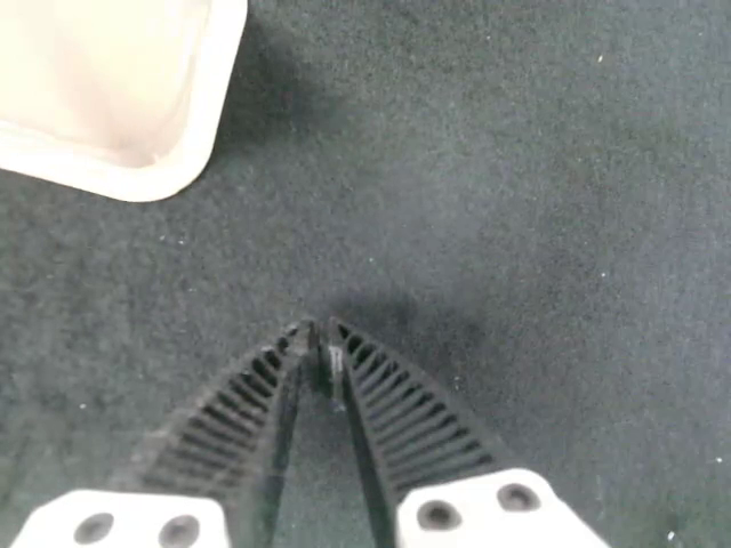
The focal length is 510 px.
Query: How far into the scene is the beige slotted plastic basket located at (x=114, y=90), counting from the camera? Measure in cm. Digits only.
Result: 12.7
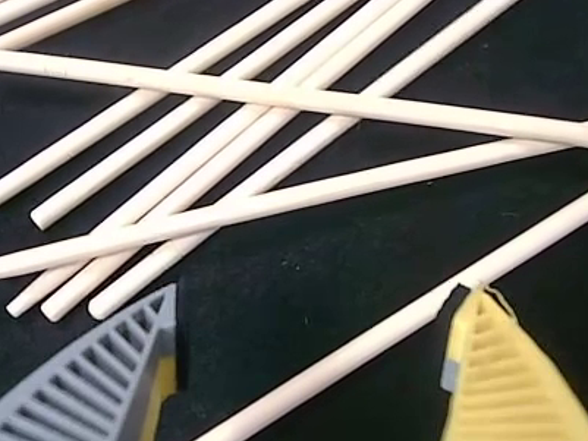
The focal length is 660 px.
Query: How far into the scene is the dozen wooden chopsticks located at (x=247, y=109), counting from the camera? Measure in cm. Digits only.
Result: 17.8
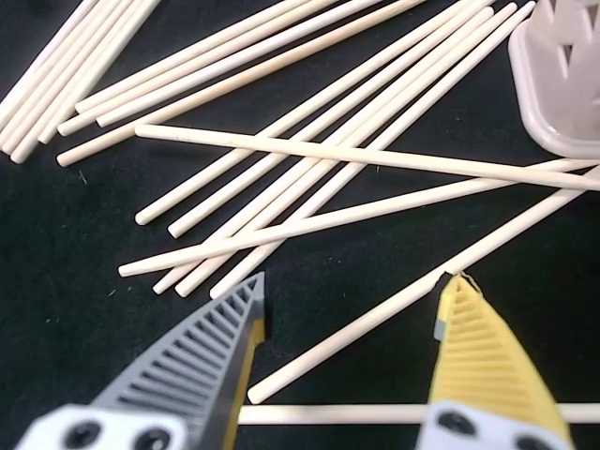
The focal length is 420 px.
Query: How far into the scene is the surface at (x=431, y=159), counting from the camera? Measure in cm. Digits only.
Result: 17.1
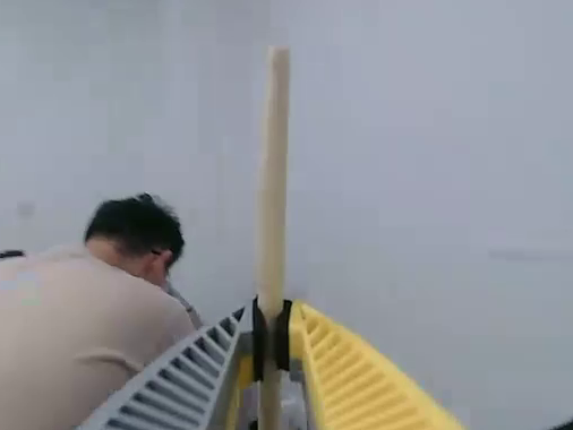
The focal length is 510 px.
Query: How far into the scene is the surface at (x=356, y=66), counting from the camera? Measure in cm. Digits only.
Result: 107.7
